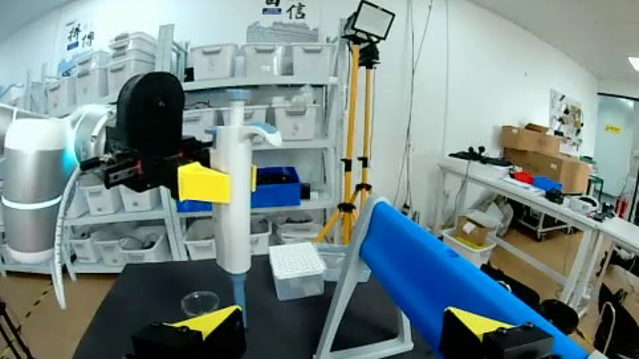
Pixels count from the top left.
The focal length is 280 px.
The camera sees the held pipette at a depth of 19.1 cm.
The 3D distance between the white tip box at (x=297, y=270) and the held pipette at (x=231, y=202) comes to 38.0 cm.
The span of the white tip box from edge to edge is 10.9 cm.
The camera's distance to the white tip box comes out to 55.0 cm.
